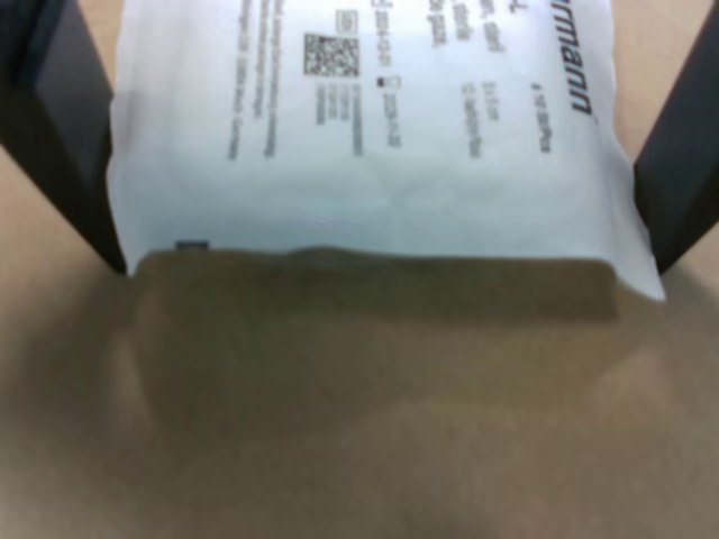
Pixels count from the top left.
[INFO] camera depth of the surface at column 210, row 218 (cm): 10.2
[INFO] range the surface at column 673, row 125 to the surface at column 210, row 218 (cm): 6.7
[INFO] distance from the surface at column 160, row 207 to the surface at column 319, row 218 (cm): 2.3
